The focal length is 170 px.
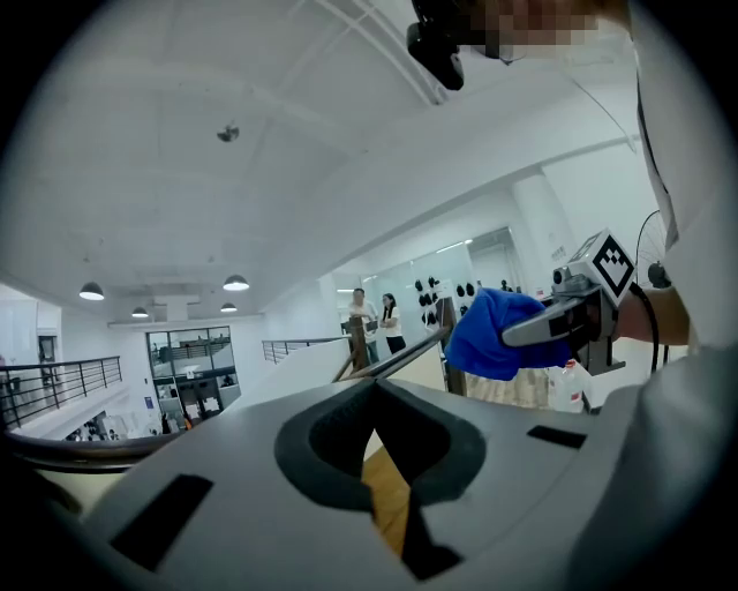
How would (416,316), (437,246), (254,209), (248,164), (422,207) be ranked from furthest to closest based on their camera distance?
(416,316) > (437,246) > (254,209) > (248,164) > (422,207)

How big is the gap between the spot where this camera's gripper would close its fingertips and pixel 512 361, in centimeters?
18.2

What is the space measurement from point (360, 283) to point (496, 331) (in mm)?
4362

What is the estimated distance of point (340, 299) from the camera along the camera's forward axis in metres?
3.965

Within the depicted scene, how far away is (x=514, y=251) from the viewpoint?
2.779 meters

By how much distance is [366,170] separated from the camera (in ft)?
6.957

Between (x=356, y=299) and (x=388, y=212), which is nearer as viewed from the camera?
(x=388, y=212)

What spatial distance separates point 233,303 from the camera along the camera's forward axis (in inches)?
199.67

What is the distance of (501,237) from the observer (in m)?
2.886

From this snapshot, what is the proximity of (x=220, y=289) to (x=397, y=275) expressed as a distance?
5.093 meters

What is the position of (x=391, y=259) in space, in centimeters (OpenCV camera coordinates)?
(50.1, -81.3, 412.0)

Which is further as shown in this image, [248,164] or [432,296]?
[432,296]

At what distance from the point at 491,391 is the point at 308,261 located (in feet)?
11.649

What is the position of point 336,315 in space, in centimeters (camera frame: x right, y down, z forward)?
(-72.6, 48.2, 358.2)

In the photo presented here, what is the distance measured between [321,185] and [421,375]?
3145mm

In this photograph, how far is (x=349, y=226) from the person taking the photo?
2.357 meters

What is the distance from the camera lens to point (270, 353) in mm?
5577

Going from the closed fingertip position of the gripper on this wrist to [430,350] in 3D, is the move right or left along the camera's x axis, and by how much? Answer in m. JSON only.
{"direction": "right", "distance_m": 0.373}

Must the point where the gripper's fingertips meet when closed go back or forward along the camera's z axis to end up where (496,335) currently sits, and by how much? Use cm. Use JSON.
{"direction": "forward", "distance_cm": 7.3}

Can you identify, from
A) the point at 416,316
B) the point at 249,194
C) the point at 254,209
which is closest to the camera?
the point at 249,194

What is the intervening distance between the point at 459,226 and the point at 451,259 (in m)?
0.667

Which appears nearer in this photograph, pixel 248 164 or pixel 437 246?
pixel 248 164

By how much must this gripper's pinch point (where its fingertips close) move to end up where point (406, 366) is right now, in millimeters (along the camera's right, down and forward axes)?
(169, 311, 700)

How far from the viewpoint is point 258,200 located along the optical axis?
2.537m

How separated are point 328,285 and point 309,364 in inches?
73.27

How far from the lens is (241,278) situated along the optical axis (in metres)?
3.004

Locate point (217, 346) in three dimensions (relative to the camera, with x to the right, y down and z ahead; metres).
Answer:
(-5.620, 1.987, 4.993)
